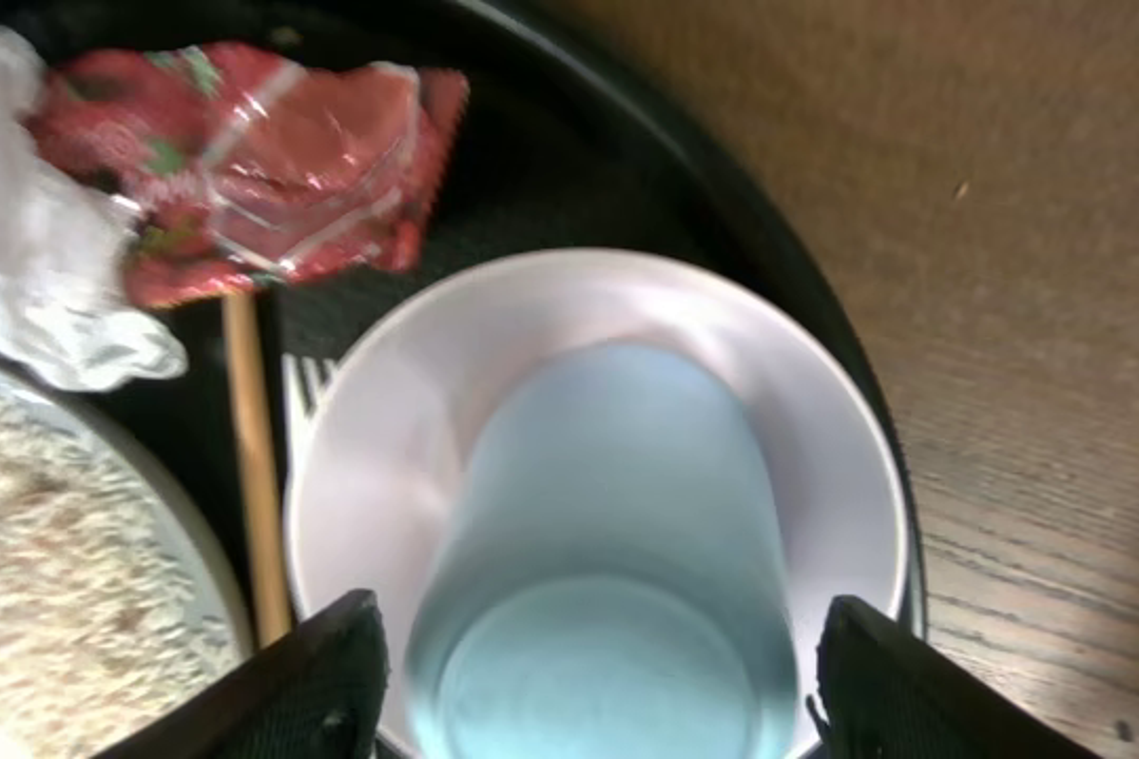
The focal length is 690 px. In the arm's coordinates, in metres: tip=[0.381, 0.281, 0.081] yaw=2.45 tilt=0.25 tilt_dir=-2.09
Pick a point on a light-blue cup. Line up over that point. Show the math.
Light-blue cup: pixel (600, 635)
Going straight down, the gripper lands at: (599, 628)
Gap right in the image ≈ 0.000 m
Gap up in the image ≈ 0.003 m
Image right, in the arm's axes = (cos(yaw), sin(yaw)) = (cos(2.45), sin(2.45)) = (-0.770, 0.638)
Image up, in the arm's axes = (-sin(yaw), cos(yaw)) = (-0.638, -0.770)
Move = gap right × image right + gap up × image up = 0.000 × (-0.770, 0.638) + 0.003 × (-0.638, -0.770) = (-0.002, -0.002) m
Goal = tip + move = (0.381, 0.281) + (-0.002, -0.002) = (0.379, 0.279) m
Distance to move = √((-0.002)² + (-0.002)²) = 0.003 m
Lined up to begin with (within 0.02 m)? 0.003 < 0.02, so yes
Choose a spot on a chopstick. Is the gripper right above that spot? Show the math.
Chopstick: pixel (239, 304)
Going straight down, the gripper lands at: (599, 628)
Gap right in the image ≈ -0.094 m
Gap up in the image ≈ 0.038 m
Image right, in the arm's axes = (cos(yaw), sin(yaw)) = (cos(2.45), sin(2.45)) = (-0.770, 0.638)
Image up, in the arm's axes = (-sin(yaw), cos(yaw)) = (-0.638, -0.770)
Move = gap right × image right + gap up × image up = -0.094 × (-0.770, 0.638) + 0.038 × (-0.638, -0.770) = (0.048, -0.089) m
Goal = tip + move = (0.381, 0.281) + (0.048, -0.089) = (0.429, 0.192) m
Distance to move = √(0.048² + (-0.089)²) = 0.101 m
Lined up (within 0.02 m)? 0.101 ≥ 0.02, so no
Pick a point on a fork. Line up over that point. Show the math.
Fork: pixel (309, 372)
Going straight down, the gripper lands at: (599, 628)
Gap right in the image ≈ -0.079 m
Gap up in the image ≈ 0.020 m
Image right, in the arm's axes = (cos(yaw), sin(yaw)) = (cos(2.45), sin(2.45)) = (-0.770, 0.638)
Image up, in the arm's axes = (-sin(yaw), cos(yaw)) = (-0.638, -0.770)
Move = gap right × image right + gap up × image up = -0.079 × (-0.770, 0.638) + 0.020 × (-0.638, -0.770) = (0.048, -0.066) m
Goal = tip + move = (0.381, 0.281) + (0.048, -0.066) = (0.429, 0.215) m
Distance to move = √(0.048² + (-0.066)²) = 0.082 m
Lined up to begin with (within 0.02 m)? 0.082 ≥ 0.02, so no
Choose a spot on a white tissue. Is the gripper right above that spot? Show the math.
White tissue: pixel (28, 230)
Going straight down, the gripper lands at: (599, 628)
Gap right in the image ≈ -0.128 m
Gap up in the image ≈ 0.055 m
Image right, in the arm's axes = (cos(yaw), sin(yaw)) = (cos(2.45), sin(2.45)) = (-0.770, 0.638)
Image up, in the arm's axes = (-sin(yaw), cos(yaw)) = (-0.638, -0.770)
Move = gap right × image right + gap up × image up = -0.128 × (-0.770, 0.638) + 0.055 × (-0.638, -0.770) = (0.063, -0.124) m
Goal = tip + move = (0.381, 0.281) + (0.063, -0.124) = (0.444, 0.157) m
Distance to move = √(0.063² + (-0.124)²) = 0.139 m
Lined up (within 0.02 m)? 0.139 ≥ 0.02, so no
